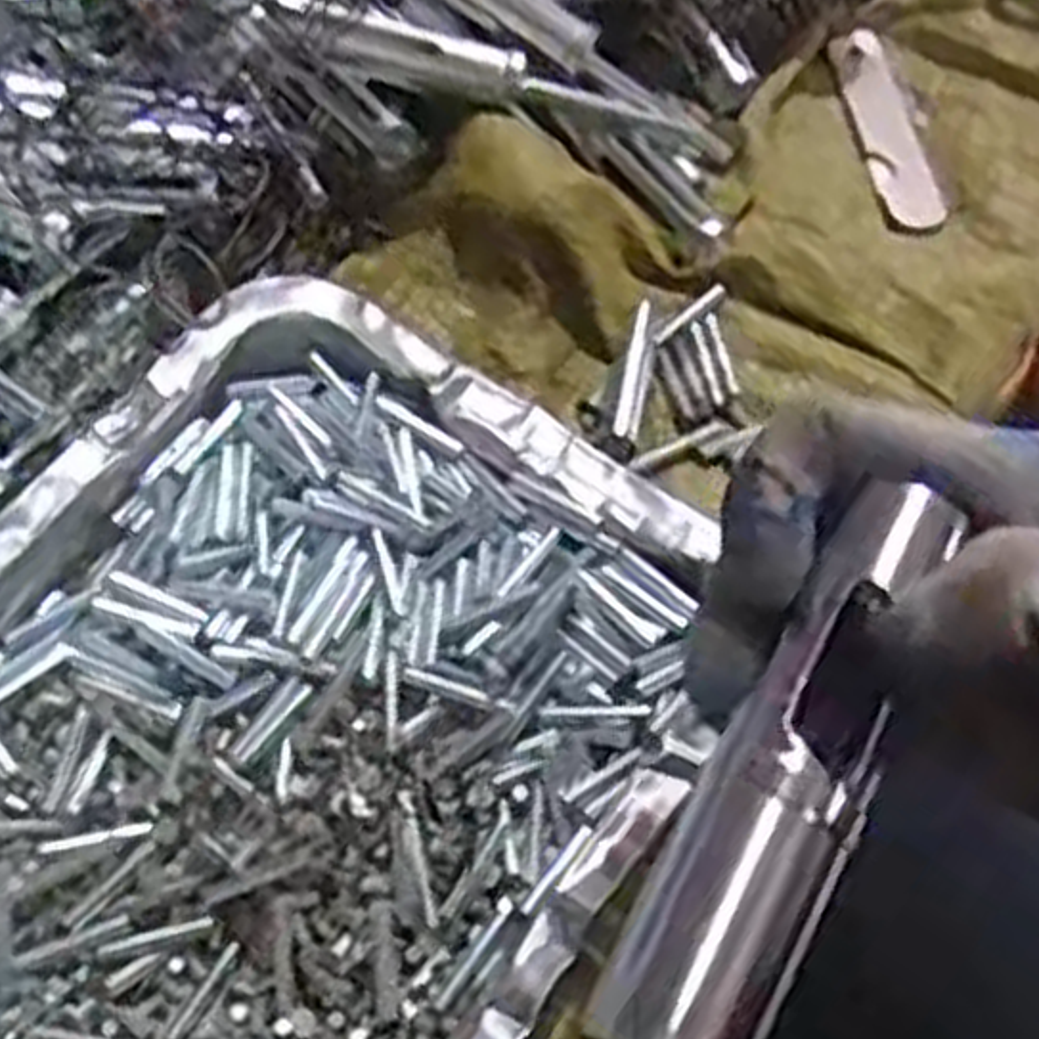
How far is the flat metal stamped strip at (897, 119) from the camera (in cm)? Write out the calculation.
Edge pixels: (853, 29), (928, 234)
True size ≈ 7.0 cm
Size in pixels = √((928 − 853)² + (234 − 29)²) = 218 px
Focal length ≈ 1460 px
Distance from the camera = focal length × true size ÷ size in pixels = 1460 × 7.0 ÷ 218 = 46.9 cm
